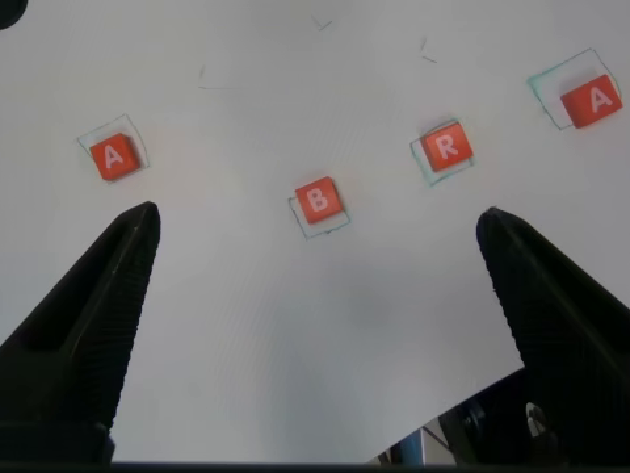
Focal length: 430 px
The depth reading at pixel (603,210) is 357 millimeters.
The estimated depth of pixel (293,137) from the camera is 350 millimeters.
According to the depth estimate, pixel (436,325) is 356 millimeters from the camera.
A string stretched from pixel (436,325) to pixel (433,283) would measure 35 millimeters.
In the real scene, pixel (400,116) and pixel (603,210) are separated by 179 millimeters, point to point.
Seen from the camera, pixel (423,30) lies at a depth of 350 millimeters.
